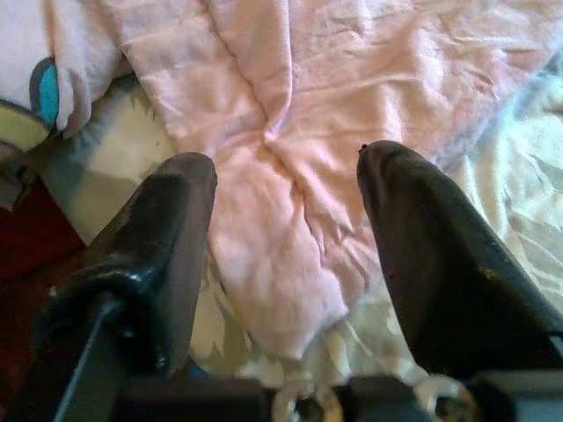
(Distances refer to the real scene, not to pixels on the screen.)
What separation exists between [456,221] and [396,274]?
0.022 meters

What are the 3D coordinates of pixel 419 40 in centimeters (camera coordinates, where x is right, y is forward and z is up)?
(7.8, 19.3, 9.2)

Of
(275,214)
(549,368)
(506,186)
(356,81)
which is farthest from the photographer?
(506,186)

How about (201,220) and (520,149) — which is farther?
(520,149)

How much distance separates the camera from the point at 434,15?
20.0cm

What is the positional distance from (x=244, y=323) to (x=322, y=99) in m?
0.120

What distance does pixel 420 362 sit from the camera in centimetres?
7.3

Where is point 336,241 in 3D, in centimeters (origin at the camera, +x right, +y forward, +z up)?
(2.7, 16.3, -1.6)

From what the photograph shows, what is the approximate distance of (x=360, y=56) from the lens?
19.6cm

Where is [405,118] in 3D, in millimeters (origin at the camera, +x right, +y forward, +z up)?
(64, 175, 45)

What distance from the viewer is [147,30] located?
0.631ft

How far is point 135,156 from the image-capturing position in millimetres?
209

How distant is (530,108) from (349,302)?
0.648ft

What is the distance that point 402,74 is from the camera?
18.4 centimetres

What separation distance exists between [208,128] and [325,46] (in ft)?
0.270

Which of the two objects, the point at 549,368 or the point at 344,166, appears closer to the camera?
the point at 549,368

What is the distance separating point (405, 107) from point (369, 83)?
0.95 inches

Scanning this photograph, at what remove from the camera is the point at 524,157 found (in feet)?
0.762

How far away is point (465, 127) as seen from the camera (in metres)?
0.183

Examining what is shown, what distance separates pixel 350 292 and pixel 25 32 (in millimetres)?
203

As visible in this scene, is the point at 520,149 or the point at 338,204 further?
the point at 520,149

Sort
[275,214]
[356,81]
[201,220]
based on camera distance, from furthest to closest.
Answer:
[356,81]
[275,214]
[201,220]

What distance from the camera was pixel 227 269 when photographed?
156 mm
